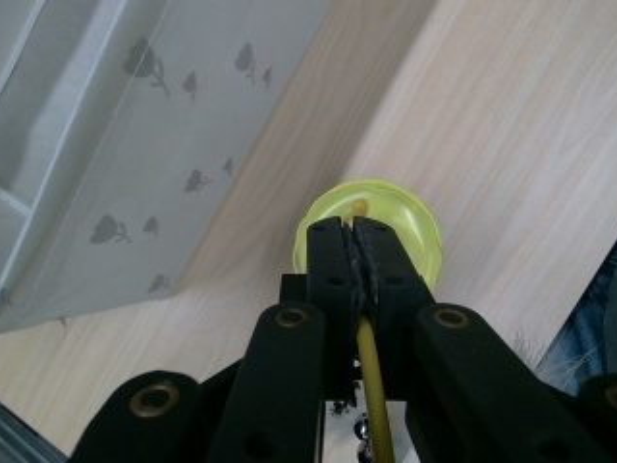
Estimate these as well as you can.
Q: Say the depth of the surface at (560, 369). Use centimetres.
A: 34.0 centimetres
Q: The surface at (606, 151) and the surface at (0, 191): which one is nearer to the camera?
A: the surface at (606, 151)
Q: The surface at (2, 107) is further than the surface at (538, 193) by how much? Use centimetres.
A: 10.0 centimetres
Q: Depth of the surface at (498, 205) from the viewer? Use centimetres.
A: 32.8 centimetres
